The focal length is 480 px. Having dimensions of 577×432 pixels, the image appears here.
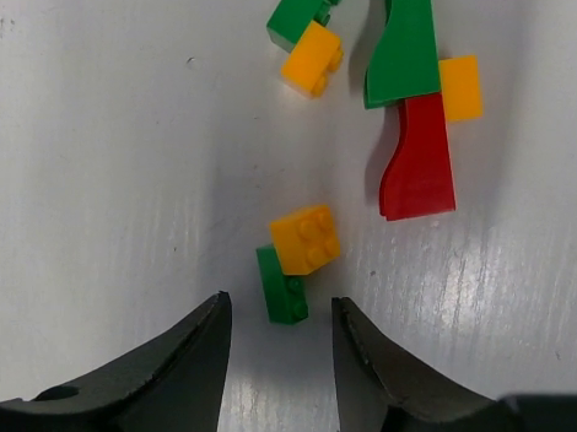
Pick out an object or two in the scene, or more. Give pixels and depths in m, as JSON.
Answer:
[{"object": "small green brick", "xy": [281, 286], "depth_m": 0.142}, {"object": "orange-yellow brick", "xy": [305, 238], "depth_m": 0.137}]

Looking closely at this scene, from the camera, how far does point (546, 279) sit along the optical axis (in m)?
0.145

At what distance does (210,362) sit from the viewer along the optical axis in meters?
0.114

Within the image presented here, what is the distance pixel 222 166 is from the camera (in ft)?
0.490

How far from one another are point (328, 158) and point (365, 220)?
22 mm

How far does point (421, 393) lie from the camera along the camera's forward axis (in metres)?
0.074

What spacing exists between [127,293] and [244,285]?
0.128 feet

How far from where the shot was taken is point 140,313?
15.6 cm

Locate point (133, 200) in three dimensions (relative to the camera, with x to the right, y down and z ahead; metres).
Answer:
(-0.049, -0.005, 0.153)

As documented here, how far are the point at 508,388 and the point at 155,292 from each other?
11.8 centimetres

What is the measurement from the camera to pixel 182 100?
14.8 cm

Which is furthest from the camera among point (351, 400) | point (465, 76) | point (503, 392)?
point (503, 392)

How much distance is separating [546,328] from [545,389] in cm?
2.1

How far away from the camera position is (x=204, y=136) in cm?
14.9

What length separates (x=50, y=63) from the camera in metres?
0.151

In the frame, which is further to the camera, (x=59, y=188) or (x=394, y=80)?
(x=59, y=188)

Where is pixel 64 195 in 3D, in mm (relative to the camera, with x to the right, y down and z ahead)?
(-71, -6, 154)
